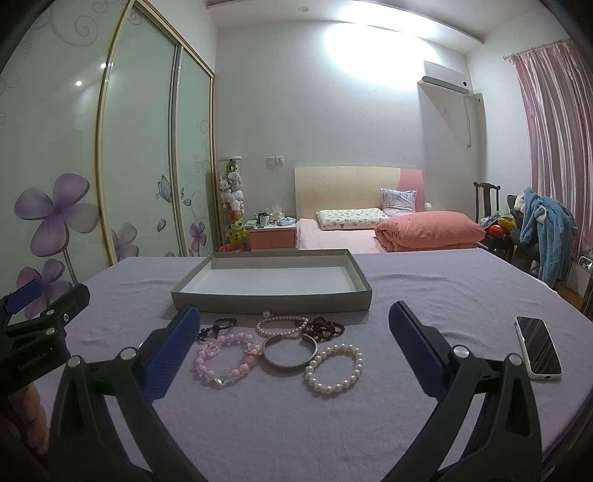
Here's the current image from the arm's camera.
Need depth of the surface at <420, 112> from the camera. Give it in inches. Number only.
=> 82
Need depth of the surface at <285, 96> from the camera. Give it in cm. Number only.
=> 209
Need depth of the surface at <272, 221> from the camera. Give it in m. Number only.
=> 2.26
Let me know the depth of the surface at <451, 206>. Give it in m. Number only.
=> 2.36
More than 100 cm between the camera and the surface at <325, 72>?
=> yes
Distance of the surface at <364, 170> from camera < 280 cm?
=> yes
